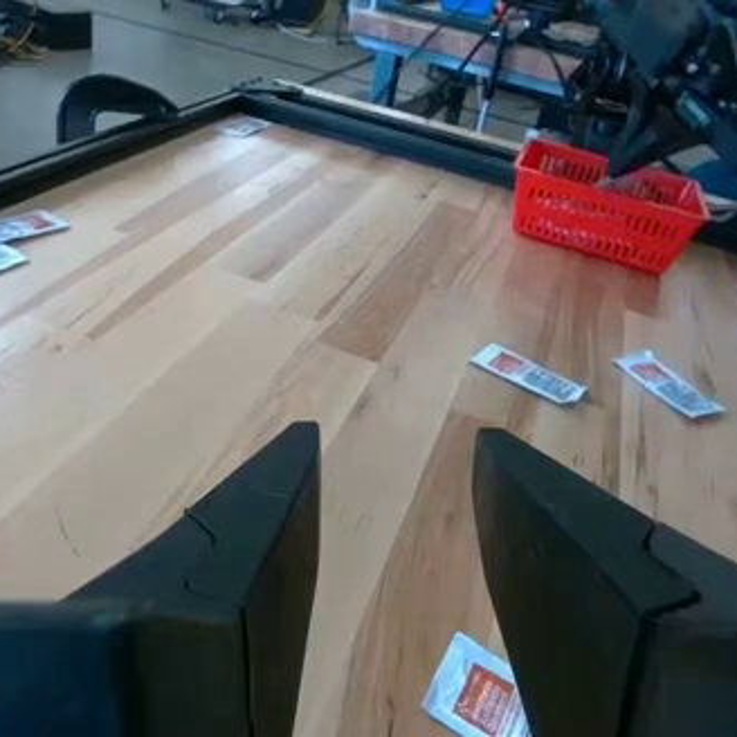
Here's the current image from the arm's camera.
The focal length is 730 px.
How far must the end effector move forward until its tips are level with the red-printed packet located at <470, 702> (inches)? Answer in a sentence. Along the tool axis, the red-printed packet located at <470, 702> sits beyond the tool tip by 3.4 inches.
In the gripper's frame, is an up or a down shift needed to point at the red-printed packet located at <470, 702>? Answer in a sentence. In the tool frame, the vertical direction toward the red-printed packet located at <470, 702> is down.
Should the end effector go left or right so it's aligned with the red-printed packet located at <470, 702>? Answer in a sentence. For alignment with the red-printed packet located at <470, 702>, the direction of travel is right.
